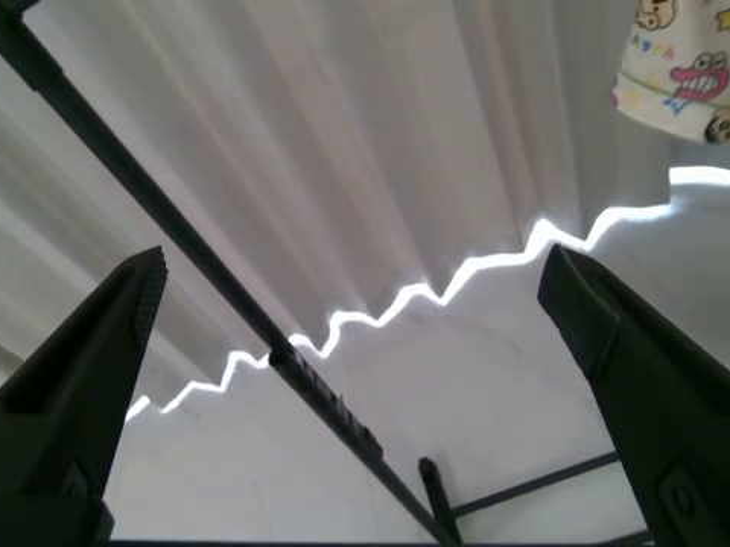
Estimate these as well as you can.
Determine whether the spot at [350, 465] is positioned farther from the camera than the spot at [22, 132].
Yes.
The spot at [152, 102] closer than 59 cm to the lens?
No.
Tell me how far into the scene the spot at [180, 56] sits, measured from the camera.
75.4 cm.
